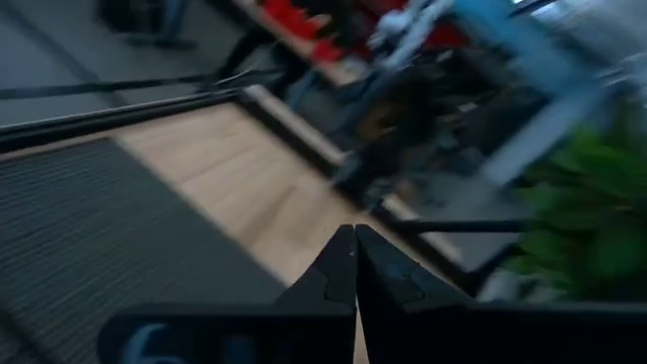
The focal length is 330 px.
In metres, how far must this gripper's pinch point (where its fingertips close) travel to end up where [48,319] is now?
0.321

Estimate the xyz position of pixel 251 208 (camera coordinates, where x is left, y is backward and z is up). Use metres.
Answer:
(0.125, -0.548, -0.040)

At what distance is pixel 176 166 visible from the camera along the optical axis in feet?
1.684

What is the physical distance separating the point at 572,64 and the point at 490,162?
1511 mm

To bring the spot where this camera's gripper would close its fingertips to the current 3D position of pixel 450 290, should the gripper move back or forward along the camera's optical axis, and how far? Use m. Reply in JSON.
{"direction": "back", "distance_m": 0.046}

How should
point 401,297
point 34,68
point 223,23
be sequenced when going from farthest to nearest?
1. point 223,23
2. point 34,68
3. point 401,297

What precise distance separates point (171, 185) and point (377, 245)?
460 millimetres

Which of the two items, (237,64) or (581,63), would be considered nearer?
(237,64)

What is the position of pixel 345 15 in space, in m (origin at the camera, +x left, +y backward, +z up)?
(-0.147, -2.452, 1.275)

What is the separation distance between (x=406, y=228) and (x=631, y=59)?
4.814 metres

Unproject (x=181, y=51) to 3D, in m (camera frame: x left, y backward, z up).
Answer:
(1.272, -2.867, 1.182)

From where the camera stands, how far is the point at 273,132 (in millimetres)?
800

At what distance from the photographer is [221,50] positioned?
3437mm

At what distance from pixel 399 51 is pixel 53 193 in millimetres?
2344

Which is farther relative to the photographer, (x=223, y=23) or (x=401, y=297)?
(x=223, y=23)

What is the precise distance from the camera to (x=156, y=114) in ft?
1.857

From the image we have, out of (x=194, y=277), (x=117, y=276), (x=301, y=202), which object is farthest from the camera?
(x=301, y=202)

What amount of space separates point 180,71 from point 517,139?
4238 mm

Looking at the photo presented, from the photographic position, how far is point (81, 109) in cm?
165.7

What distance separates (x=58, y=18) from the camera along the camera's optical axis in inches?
84.33

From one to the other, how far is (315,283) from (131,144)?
1.710ft

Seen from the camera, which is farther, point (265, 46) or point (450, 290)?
point (265, 46)

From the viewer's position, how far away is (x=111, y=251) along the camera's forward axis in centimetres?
35.8

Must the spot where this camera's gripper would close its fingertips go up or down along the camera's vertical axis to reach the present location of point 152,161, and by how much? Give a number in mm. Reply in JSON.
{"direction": "up", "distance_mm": 55}

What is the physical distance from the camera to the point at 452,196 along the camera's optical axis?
4.195 meters

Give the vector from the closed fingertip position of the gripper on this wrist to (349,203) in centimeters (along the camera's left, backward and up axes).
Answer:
(-4.6, -66.7, -2.5)

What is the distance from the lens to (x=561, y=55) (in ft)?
13.157
